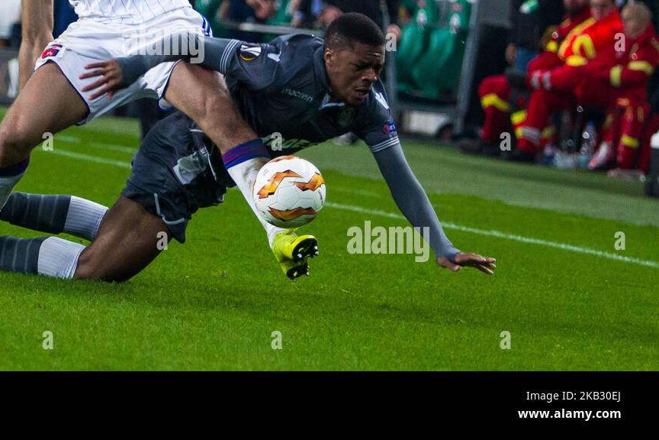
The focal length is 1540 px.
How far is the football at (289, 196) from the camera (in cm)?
564.5
